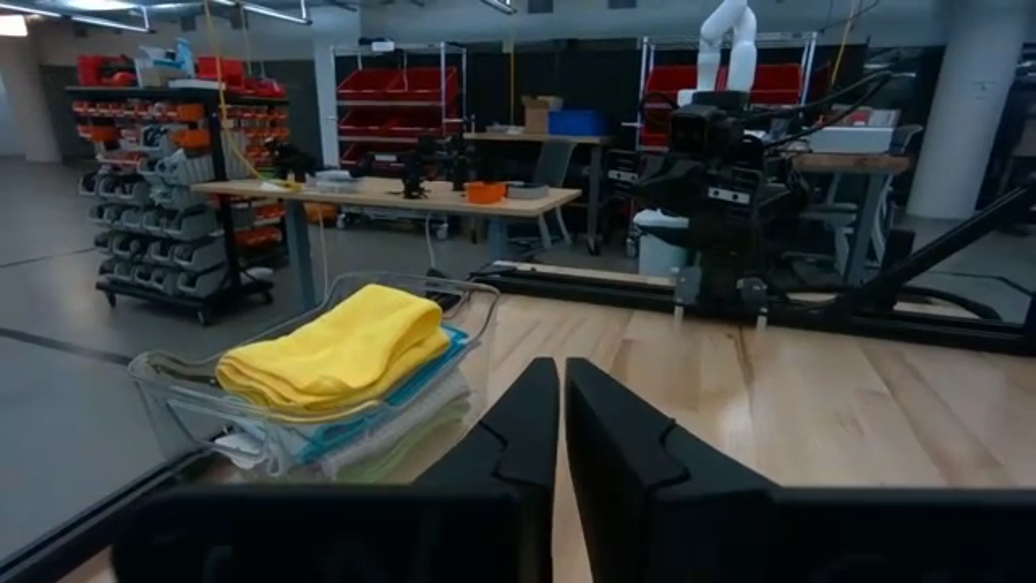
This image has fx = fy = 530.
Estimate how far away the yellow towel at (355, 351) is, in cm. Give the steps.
Actual span ≈ 15.4 cm
Edges: (250, 401), (441, 311)
Span in the image = √((441 - 250)² + (401 - 311)²) = 211 px
Depth = focal length · actual span / span in the image = 530 · 15.4 / 211 = 38.7 cm
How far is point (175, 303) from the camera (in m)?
3.167
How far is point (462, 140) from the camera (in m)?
2.324
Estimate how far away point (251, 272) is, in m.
3.412
